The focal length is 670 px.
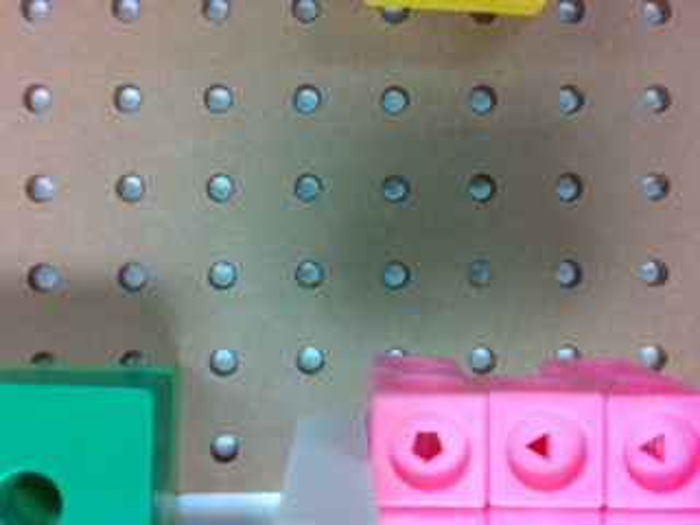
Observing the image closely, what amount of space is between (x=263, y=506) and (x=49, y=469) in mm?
61

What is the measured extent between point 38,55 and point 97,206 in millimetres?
45

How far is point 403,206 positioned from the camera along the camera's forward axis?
0.195m

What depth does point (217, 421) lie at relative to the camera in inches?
7.70

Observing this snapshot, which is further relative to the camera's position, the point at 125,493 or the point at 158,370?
the point at 158,370

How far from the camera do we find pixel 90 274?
19.3 centimetres

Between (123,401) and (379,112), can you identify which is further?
(379,112)

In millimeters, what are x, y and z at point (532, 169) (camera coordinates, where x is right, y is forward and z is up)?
(53, 196, 27)

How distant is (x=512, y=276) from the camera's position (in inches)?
7.75

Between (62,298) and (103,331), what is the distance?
15 millimetres

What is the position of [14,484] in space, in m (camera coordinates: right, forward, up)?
(-0.086, 0.172, -0.057)

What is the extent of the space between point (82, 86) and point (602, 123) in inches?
5.88

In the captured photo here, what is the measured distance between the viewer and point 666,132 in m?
0.197

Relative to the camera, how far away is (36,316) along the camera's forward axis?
19.3cm

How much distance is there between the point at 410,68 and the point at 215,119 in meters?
0.058

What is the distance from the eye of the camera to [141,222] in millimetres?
193

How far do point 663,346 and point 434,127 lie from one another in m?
0.094

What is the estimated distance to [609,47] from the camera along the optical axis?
195mm

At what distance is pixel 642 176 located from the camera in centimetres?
19.7

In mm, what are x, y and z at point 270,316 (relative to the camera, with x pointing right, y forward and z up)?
(-24, 195, -16)

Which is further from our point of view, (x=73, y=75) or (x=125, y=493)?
(x=73, y=75)
